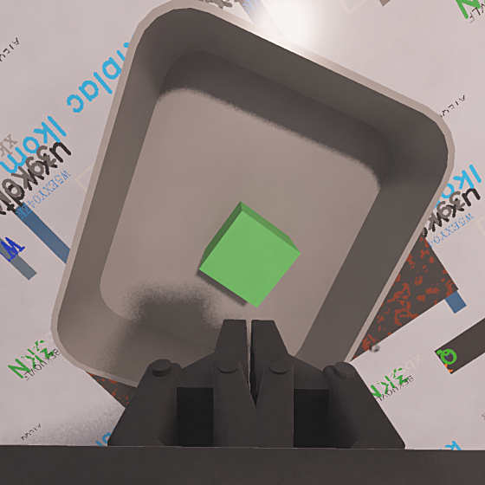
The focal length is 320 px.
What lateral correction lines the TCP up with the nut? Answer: Right 15.1cm.
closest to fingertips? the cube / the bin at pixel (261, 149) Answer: The cube.
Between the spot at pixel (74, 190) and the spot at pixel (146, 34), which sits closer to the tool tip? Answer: The spot at pixel (146, 34).
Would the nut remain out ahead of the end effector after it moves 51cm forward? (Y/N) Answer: N.
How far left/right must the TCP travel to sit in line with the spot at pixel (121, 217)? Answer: Left 11.7cm.
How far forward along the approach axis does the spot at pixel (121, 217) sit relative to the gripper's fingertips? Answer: 22.0cm.
